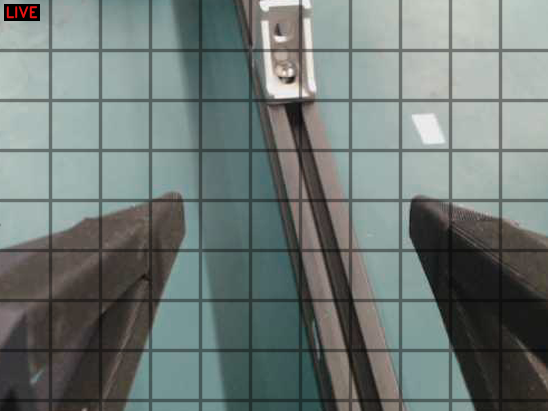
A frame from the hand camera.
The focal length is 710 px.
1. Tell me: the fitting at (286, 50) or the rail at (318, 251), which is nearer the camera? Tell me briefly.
Pretty sure it's the rail.
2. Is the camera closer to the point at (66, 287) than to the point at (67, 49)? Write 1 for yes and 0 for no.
1
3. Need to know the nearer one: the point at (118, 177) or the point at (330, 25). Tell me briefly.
The point at (118, 177) is closer to the camera.
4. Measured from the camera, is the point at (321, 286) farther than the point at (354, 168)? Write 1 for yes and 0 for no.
0
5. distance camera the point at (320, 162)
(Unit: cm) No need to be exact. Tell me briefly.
Roughly 25 centimeters from the viewpoint.
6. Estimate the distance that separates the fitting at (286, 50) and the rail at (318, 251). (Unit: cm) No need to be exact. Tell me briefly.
Close to 9 centimeters.
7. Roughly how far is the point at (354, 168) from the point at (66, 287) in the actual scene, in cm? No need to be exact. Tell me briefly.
About 20 centimeters.
